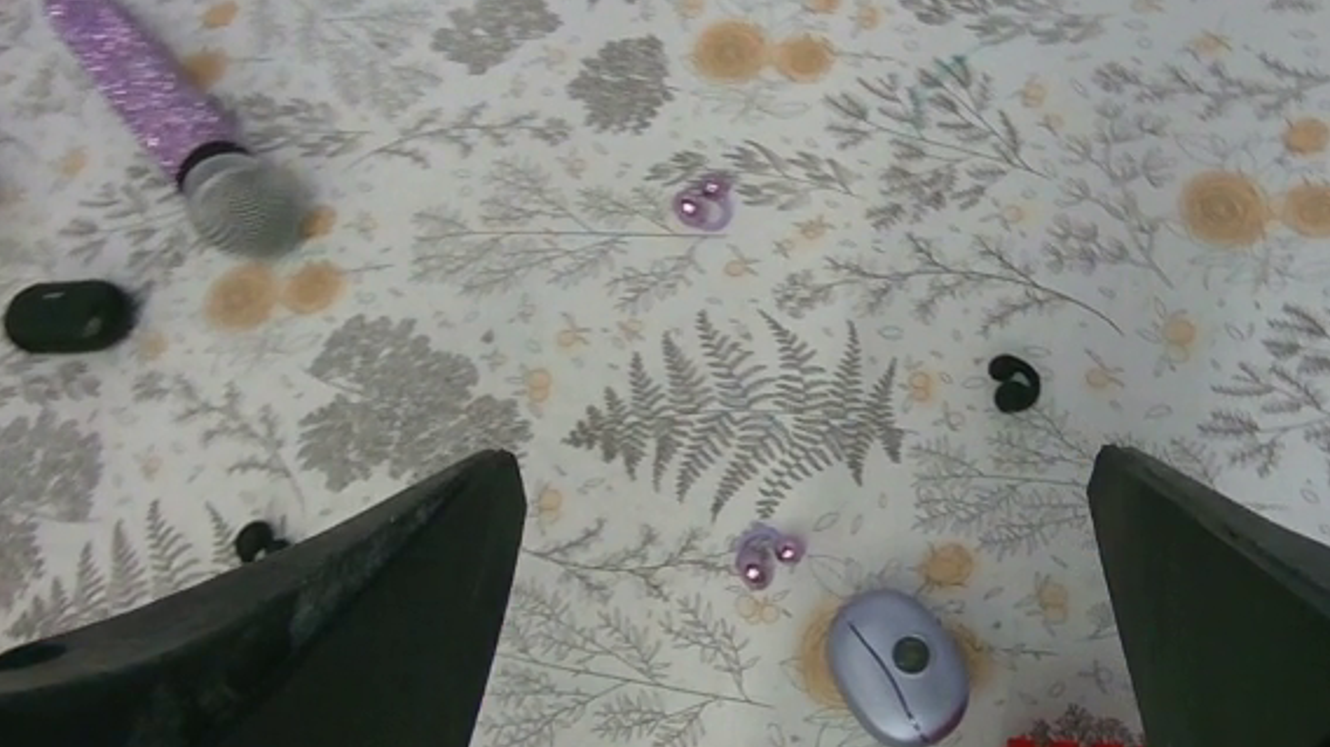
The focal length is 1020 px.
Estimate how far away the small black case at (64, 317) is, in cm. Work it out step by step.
Actual size ≈ 6.5 cm
Opposite edges: (5, 317), (134, 317)
Size in the image = 134 - 5 = 129 px
Distance = focal length × actual size / size in the image = 1020 × 6.5 / 129 = 51.4 cm
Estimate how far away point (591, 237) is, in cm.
51.1
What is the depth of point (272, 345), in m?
0.515
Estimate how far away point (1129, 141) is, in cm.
48.8
